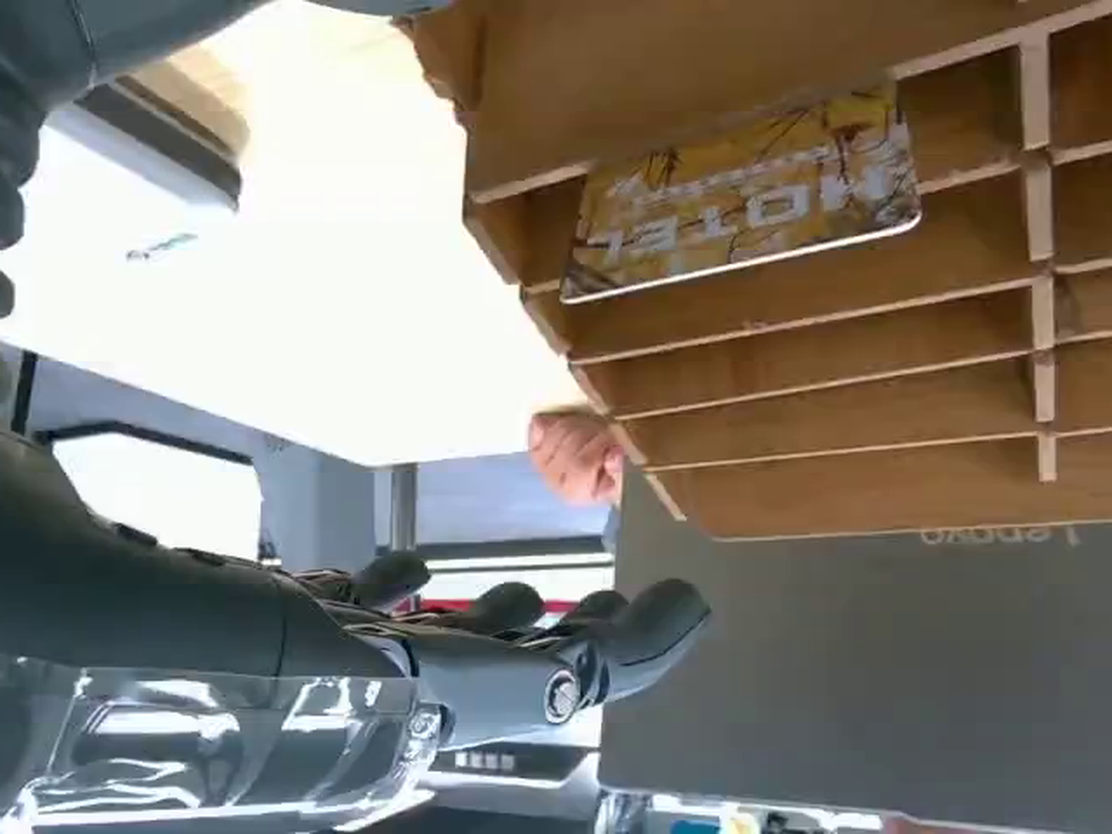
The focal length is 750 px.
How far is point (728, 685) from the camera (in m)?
0.36
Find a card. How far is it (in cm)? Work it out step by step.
Position in the image: (741, 207)
Edges: (570, 245), (910, 151)
Span in the image = sqrt((910 - 570)^2 + (245 - 151)^2) = 353 px
Real span: about 5.2 cm
Depth = focal length * real span / span in the image = 750 * 5.2 / 353 = 11.0 cm
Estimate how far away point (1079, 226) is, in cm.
13.6
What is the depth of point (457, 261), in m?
0.35
